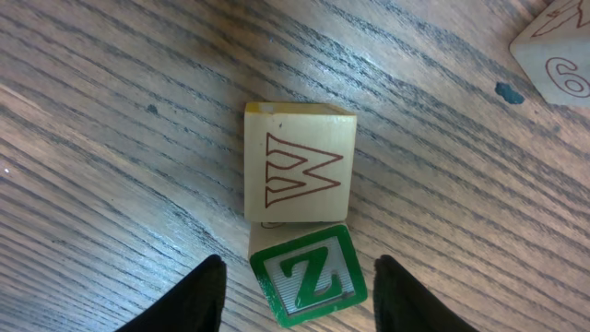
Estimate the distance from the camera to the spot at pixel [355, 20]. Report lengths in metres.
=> Somewhere near 0.098m.
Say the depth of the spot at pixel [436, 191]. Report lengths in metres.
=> Looks like 0.119m.
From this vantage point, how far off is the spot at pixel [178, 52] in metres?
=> Its depth is about 0.095m.
